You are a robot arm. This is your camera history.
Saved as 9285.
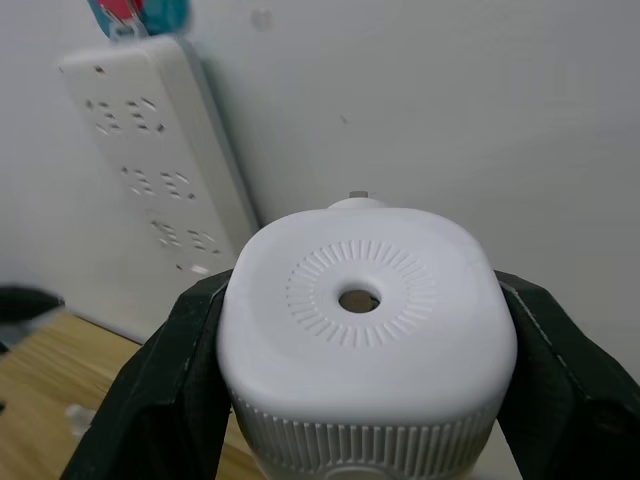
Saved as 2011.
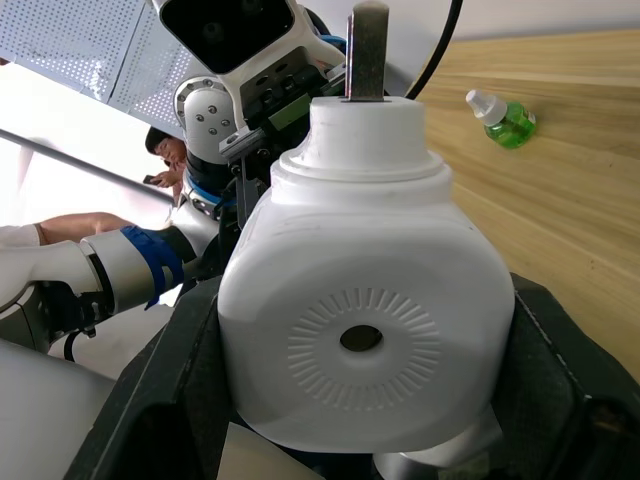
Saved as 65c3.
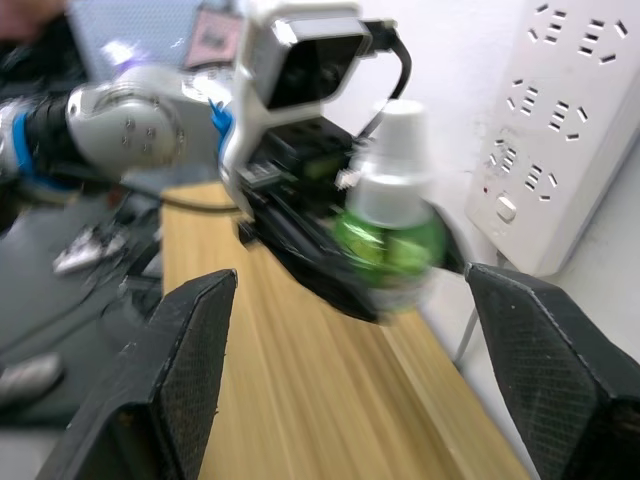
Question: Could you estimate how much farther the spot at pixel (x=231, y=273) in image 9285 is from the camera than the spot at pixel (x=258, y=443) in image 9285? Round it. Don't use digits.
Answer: Two centimetres.

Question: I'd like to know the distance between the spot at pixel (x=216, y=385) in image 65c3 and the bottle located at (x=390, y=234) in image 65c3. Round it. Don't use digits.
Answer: Eight centimetres.

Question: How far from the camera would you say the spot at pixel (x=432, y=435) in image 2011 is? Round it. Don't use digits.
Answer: Eight centimetres.

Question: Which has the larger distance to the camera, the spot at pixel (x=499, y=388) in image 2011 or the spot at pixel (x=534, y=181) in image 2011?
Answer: The spot at pixel (x=534, y=181) in image 2011.

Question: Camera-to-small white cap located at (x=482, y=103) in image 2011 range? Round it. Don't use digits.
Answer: Forty centimetres.

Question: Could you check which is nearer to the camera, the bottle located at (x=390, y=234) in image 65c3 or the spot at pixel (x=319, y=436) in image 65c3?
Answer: The bottle located at (x=390, y=234) in image 65c3.

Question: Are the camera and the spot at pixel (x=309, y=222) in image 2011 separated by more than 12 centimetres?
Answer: No.

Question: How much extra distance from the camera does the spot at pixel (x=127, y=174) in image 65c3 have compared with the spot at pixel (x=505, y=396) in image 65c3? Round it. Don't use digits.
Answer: Nineteen centimetres.

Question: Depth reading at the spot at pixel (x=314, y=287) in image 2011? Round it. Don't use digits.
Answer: Seven centimetres.

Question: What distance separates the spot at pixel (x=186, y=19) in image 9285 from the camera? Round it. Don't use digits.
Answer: Twenty centimetres.

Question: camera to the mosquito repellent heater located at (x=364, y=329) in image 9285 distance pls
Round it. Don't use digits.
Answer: Seven centimetres.

